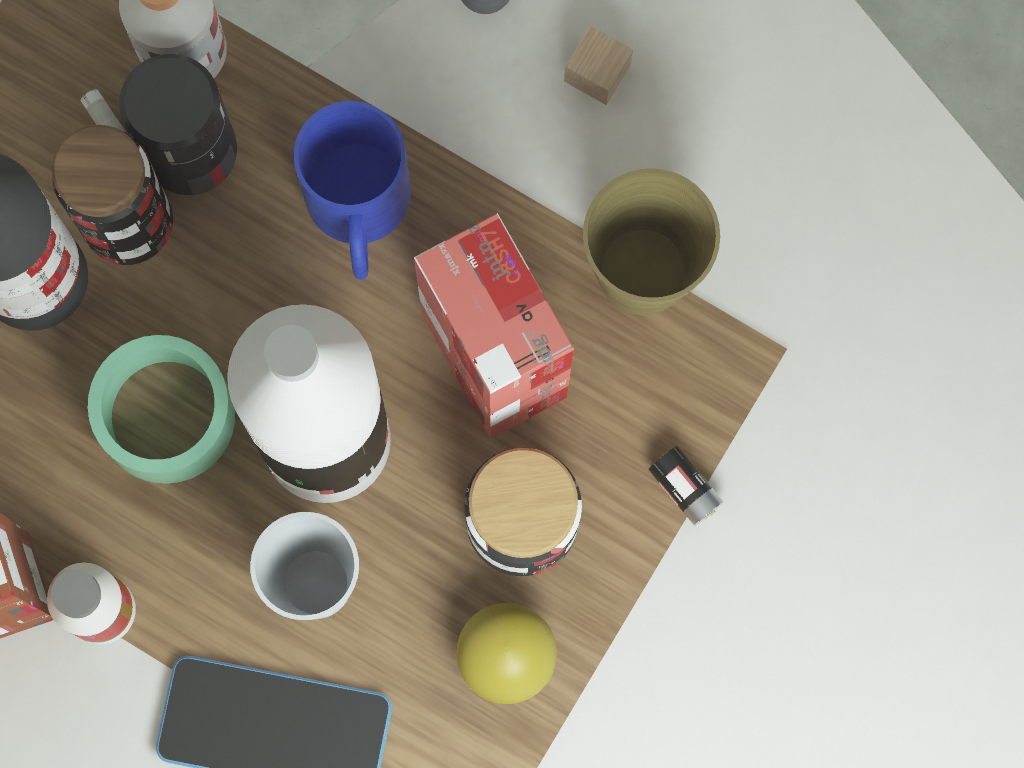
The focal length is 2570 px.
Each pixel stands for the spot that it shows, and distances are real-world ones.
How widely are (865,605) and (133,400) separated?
1.707ft

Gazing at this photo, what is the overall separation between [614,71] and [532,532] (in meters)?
0.341

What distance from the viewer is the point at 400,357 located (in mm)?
1777

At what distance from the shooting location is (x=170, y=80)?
1685mm

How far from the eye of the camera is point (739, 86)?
5.956ft

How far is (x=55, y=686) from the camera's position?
5.696ft

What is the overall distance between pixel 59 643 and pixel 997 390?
2.182 ft

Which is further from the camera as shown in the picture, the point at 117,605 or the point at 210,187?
the point at 210,187

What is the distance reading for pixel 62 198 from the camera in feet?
5.428

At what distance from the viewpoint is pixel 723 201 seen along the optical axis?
180.0cm

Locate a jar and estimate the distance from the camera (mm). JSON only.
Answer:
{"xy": [112, 194], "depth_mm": 1648}

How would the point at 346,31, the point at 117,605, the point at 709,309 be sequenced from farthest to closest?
the point at 346,31, the point at 709,309, the point at 117,605

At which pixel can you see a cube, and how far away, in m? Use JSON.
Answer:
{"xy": [598, 65], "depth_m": 1.782}

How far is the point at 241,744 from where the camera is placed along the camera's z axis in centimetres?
172.0

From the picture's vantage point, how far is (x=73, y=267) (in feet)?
5.667

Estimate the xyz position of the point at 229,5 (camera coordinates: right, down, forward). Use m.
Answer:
(-0.294, -0.394, 2.676)

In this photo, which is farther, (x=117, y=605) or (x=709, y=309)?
(x=709, y=309)

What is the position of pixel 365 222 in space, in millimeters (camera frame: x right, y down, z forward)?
(-99, -109, 1735)

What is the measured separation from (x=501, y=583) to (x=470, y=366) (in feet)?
0.628
